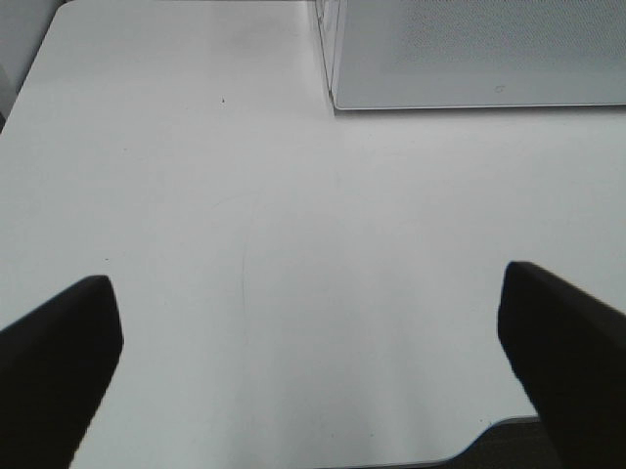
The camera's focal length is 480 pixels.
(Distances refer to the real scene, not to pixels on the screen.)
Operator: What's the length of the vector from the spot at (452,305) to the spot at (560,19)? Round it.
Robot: ~11 in
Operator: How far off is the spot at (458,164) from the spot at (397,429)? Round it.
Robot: ~11 in
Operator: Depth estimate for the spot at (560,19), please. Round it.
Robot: ~18 in
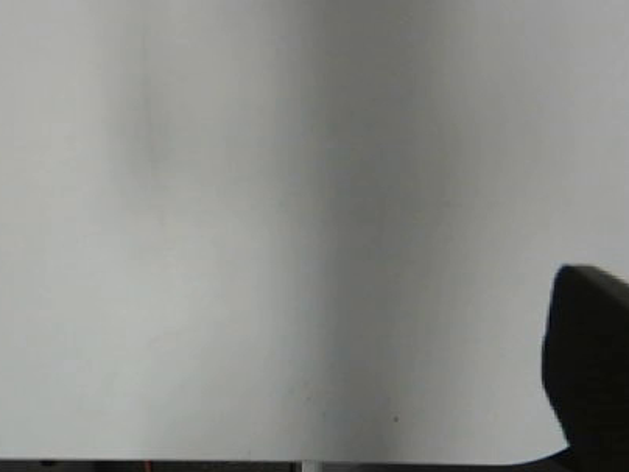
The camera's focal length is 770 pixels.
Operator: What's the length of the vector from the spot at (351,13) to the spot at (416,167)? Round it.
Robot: ~2 in
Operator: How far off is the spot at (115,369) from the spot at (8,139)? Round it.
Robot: ~3 in
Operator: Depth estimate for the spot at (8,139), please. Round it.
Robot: ~10 in
